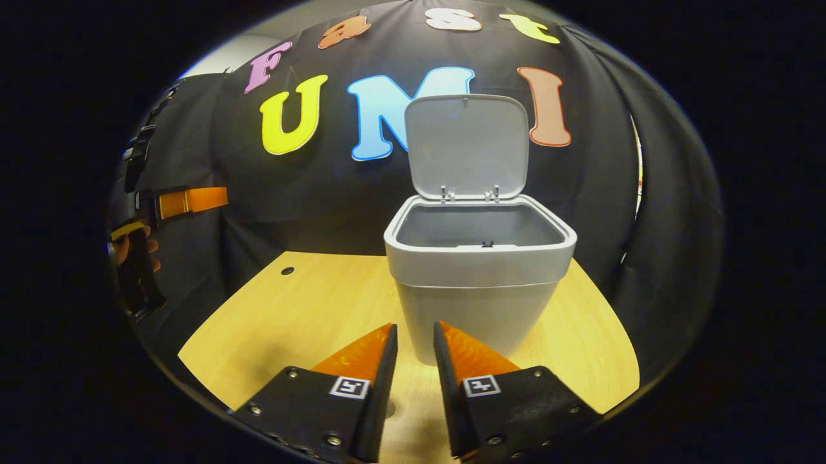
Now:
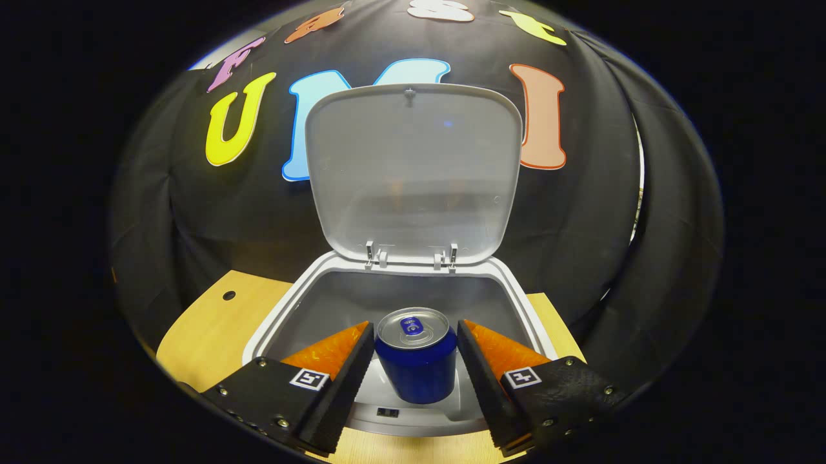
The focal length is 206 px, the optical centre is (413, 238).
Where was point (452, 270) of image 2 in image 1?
[497, 202]
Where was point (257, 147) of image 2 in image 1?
[321, 136]
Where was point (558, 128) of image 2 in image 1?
[561, 115]
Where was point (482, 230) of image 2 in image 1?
[512, 175]
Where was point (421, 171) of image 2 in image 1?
[474, 141]
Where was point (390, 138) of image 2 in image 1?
[456, 123]
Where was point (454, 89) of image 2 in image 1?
[491, 97]
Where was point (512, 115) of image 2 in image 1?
[519, 109]
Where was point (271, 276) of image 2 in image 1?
[329, 251]
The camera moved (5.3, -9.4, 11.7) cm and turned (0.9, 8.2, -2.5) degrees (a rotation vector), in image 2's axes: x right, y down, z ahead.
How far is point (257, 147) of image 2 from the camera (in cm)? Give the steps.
In image 1: (321, 136)
Lens distortion: too large to triangulate
Depth ≈ 33.8 cm
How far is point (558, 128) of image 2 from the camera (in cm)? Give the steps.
In image 1: (561, 115)
Lens distortion: too large to triangulate
Depth ≈ 31.0 cm
